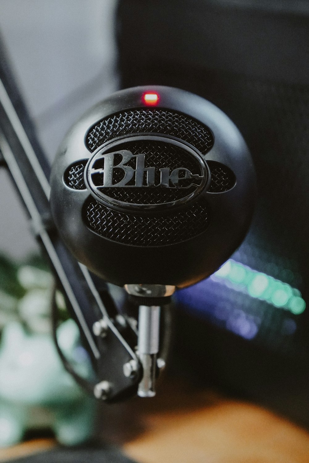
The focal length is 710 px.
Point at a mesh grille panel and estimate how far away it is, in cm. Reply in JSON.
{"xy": [151, 126], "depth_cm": 34.8}
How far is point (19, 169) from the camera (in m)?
0.480
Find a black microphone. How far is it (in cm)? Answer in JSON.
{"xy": [152, 197], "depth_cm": 34.2}
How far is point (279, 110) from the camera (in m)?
0.479
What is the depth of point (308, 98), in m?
0.458
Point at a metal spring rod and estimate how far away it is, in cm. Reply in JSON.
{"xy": [148, 347], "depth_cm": 39.3}
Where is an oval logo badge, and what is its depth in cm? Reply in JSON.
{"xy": [146, 173], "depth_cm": 33.9}
